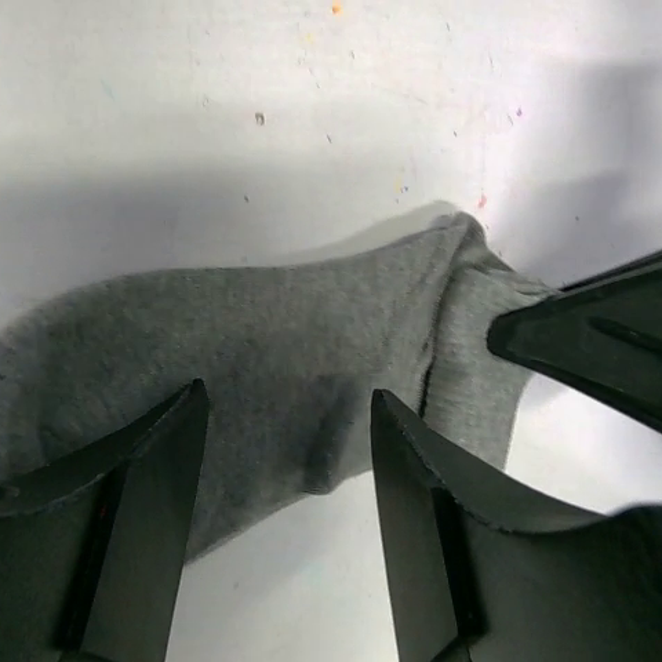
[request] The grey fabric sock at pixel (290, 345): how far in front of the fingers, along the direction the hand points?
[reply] About 2.4 cm along the axis.
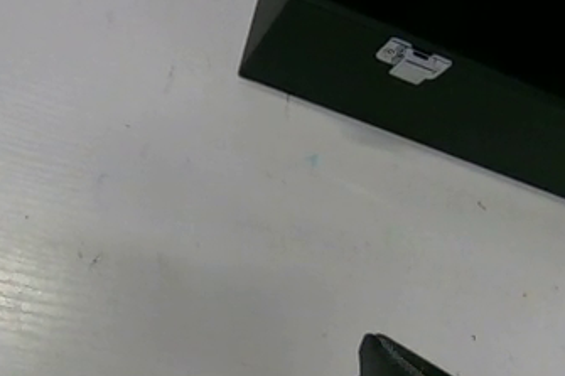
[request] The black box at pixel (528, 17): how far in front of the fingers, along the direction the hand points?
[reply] About 24.5 cm along the axis.
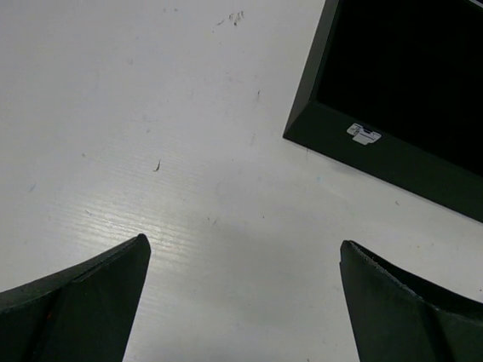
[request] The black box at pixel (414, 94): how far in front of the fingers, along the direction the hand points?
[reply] About 27.1 cm along the axis.
